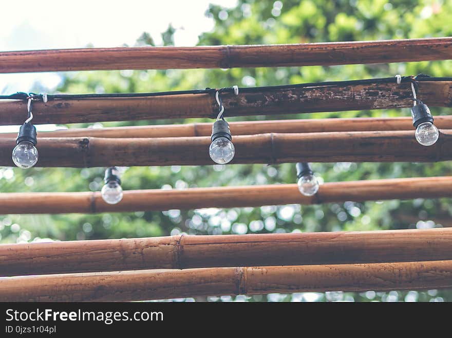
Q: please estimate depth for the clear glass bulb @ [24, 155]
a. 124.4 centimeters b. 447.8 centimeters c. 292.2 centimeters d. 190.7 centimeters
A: a
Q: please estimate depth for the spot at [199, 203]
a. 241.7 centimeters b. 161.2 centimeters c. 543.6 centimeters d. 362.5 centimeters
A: b
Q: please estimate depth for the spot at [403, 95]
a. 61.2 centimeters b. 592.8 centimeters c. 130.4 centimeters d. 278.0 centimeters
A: c
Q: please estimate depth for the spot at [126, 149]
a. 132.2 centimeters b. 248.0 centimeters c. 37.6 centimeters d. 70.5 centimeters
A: a
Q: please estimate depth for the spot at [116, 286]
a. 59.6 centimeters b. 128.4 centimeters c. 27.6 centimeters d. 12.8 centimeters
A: b
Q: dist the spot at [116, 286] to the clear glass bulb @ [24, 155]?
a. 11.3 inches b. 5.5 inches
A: a
